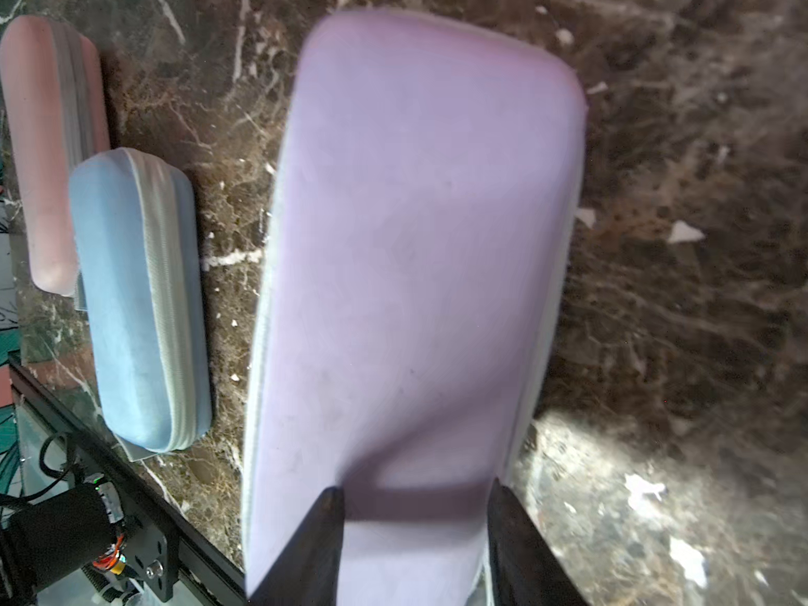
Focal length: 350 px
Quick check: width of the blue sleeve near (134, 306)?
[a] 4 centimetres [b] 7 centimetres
[b]
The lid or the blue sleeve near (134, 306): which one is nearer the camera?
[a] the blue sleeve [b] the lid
[b]
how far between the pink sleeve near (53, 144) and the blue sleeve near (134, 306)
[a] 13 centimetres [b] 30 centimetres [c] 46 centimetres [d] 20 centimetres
[a]
